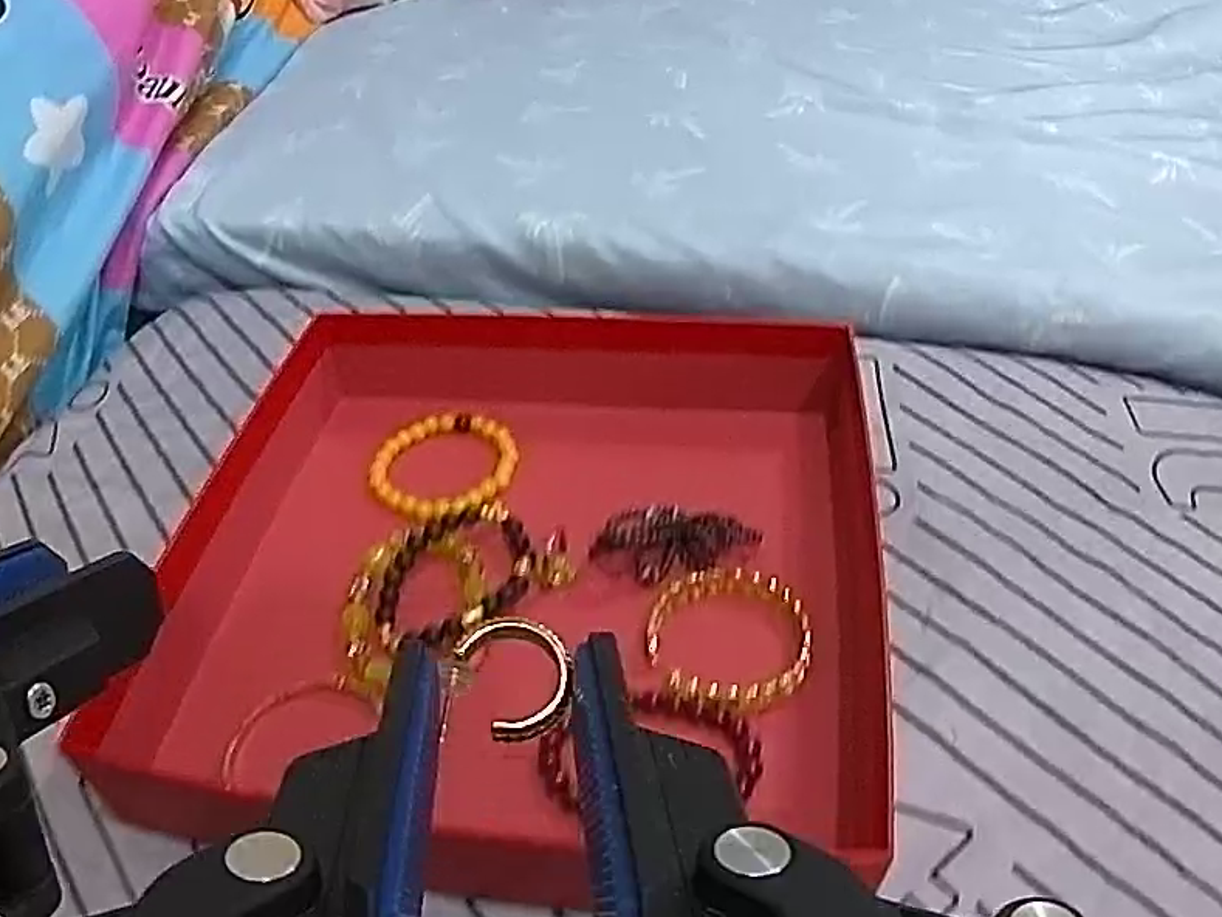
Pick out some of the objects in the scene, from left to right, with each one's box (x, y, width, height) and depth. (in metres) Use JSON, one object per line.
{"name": "red tray", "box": [62, 314, 830, 592], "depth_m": 0.415}
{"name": "gold beaded bracelet", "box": [341, 531, 148, 169], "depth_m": 0.344}
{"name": "dark red beaded bracelet", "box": [537, 691, 227, 121], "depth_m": 0.294}

